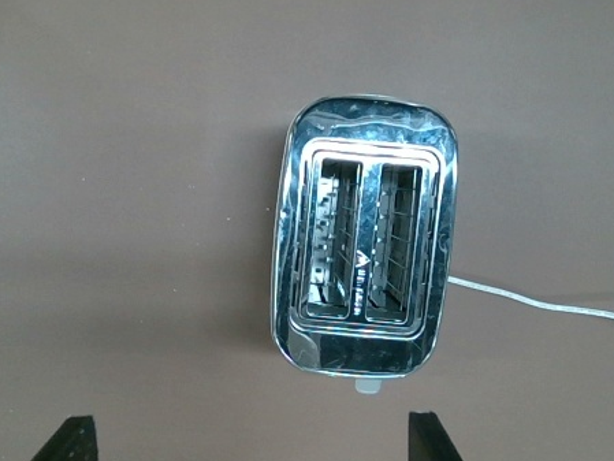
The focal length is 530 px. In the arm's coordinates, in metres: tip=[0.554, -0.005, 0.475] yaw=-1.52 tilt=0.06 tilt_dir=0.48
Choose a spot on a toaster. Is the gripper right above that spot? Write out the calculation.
Toaster: at (367, 249)
Spot straight below the gripper: (280, 275)
Offset right in the picture ≈ 0.076 m
Offset up in the picture ≈ 0.022 m
Picture right, in the arm's axes = (cos(yaw), sin(yaw)) = (cos(-1.52), sin(-1.52)) = (0.051, -0.999)
Picture up, in the arm's axes = (-sin(yaw), cos(yaw)) = (0.999, 0.051)
Move = offset right × picture right + offset up × picture up = 0.076 × (0.051, -0.999) + 0.022 × (0.999, 0.051) = (0.026, -0.075) m
New position = tip + move = (0.554, -0.005) + (0.026, -0.075) = (0.580, -0.080) m
Distance to move = √(0.026² + (-0.075)²) = 0.079 m
Lined up (within 0.02 m)? 0.079 ≥ 0.02, so no
